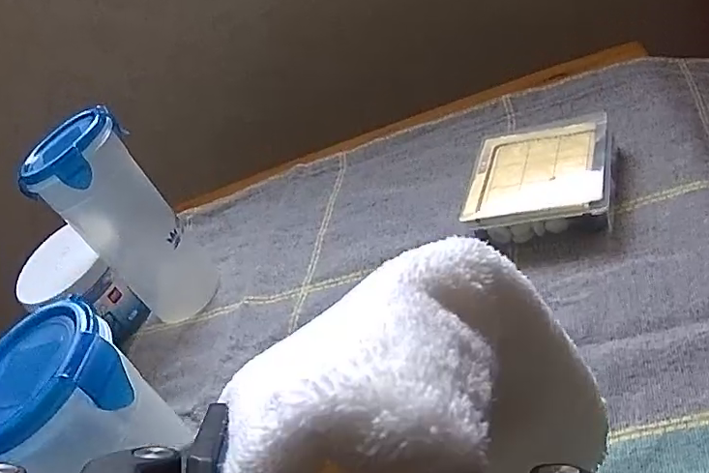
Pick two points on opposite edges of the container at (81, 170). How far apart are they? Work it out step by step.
Actual span: about 17.3 cm
Edge pixels: (49, 134), (211, 296)
Span in the image = sqrt((211 - 49)^2 + (296 - 134)^2) = 229 px
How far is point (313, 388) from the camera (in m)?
0.084
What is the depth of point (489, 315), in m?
0.106
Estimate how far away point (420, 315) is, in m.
0.097
